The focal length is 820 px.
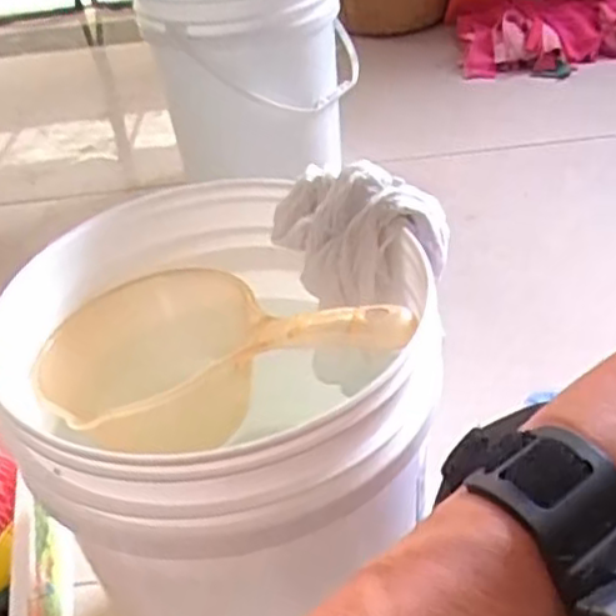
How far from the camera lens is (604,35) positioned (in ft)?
4.610

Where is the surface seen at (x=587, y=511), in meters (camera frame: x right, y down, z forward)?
(0.081, 0.059, 0.236)

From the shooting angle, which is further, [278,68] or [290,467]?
[278,68]

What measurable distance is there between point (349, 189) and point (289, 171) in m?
0.652

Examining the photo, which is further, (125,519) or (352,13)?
(352,13)

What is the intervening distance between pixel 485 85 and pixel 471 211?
1.187 feet

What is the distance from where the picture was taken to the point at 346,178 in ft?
1.921

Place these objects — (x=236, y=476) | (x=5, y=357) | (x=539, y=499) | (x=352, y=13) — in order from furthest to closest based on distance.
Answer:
(x=352, y=13), (x=5, y=357), (x=236, y=476), (x=539, y=499)

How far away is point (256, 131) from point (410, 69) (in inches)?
15.22

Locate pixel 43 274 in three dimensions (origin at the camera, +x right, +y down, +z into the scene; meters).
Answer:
(-0.193, -0.025, 0.603)

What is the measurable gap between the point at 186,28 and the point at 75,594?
682mm

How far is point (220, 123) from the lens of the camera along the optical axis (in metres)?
1.135

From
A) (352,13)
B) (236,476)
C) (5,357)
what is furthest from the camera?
(352,13)

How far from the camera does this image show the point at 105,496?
46.9cm

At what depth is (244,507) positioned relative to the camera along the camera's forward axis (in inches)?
18.21

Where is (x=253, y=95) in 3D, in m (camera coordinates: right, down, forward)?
(-0.073, -0.281, 1.075)

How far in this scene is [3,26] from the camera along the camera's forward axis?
1.971m

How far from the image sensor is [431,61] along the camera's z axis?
4.606 feet

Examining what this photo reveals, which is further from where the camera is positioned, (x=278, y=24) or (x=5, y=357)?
(x=278, y=24)

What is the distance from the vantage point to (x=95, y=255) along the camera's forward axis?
2.135ft

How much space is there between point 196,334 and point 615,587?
46.7 cm

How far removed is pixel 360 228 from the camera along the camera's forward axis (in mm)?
576

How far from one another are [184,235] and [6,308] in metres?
0.159
